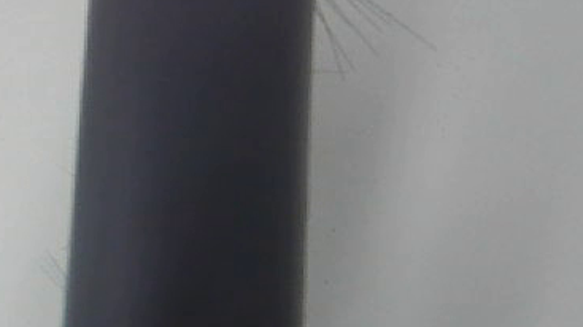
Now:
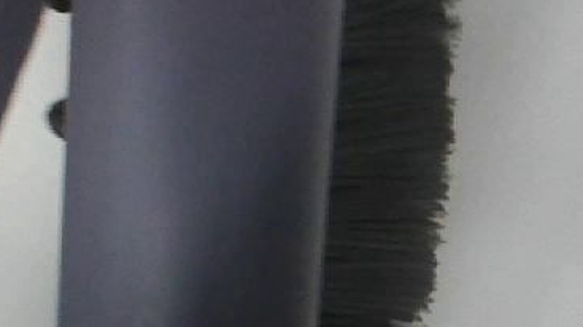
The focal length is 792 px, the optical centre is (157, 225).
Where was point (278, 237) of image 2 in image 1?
moved
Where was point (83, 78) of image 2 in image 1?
moved
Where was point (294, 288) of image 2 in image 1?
moved
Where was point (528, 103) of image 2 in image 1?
out of view
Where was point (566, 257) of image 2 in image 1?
out of view
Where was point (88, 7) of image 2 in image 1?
moved
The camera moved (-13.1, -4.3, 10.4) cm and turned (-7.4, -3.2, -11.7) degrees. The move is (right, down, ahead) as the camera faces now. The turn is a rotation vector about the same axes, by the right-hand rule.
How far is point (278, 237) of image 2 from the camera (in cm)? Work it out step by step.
In image 1: it moved, so can't triangulate
Depth ≈ 8.4 cm
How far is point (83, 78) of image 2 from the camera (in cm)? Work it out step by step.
In image 1: it moved, so can't triangulate
Depth ≈ 8.8 cm
